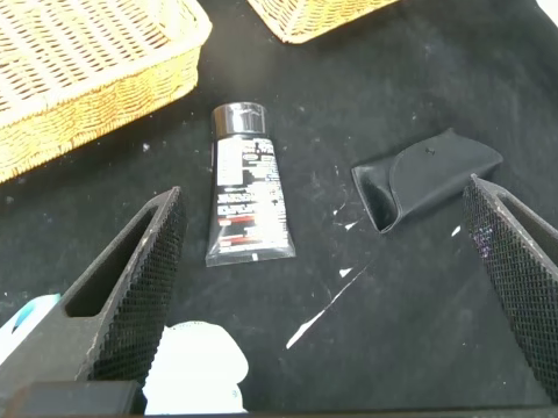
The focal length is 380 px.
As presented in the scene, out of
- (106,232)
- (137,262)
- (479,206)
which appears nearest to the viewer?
(137,262)

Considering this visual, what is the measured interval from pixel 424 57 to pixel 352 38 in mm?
105

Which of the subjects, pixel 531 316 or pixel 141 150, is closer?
pixel 531 316

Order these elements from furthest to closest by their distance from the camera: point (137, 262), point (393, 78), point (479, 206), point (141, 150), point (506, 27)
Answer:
point (506, 27) → point (393, 78) → point (141, 150) → point (479, 206) → point (137, 262)

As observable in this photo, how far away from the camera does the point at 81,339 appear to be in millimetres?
70

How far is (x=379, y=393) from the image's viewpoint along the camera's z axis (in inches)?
11.96

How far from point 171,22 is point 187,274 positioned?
21.7 cm

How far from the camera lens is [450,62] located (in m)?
0.489

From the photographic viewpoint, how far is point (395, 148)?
0.405 metres

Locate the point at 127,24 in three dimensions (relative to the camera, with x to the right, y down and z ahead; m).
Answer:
(-0.139, -0.170, 0.348)

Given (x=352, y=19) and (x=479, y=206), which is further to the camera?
(x=352, y=19)

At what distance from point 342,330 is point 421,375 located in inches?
3.27

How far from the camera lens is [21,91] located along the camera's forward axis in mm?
301

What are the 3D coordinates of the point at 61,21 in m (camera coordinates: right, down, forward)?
(-0.190, -0.164, 0.332)

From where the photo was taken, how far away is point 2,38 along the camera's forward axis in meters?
0.312

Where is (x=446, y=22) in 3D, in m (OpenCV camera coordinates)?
(0.238, -0.264, 0.517)

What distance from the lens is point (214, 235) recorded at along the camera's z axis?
29.9 centimetres

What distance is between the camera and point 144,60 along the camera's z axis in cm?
27.1

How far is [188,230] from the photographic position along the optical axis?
30.3 centimetres

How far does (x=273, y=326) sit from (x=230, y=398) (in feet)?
0.306

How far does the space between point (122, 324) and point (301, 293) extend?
0.246 m

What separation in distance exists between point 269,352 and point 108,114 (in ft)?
0.724

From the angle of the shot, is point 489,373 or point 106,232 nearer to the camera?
point 106,232
